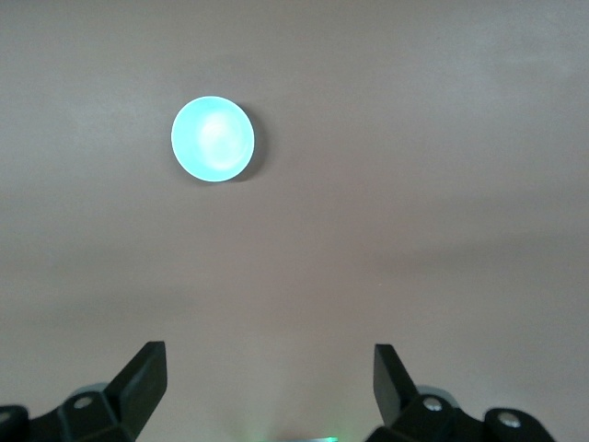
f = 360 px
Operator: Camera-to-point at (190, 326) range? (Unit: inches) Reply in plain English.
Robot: Approximately 24.7 inches.
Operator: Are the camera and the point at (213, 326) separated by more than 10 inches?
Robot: yes
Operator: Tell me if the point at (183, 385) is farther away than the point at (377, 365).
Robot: yes
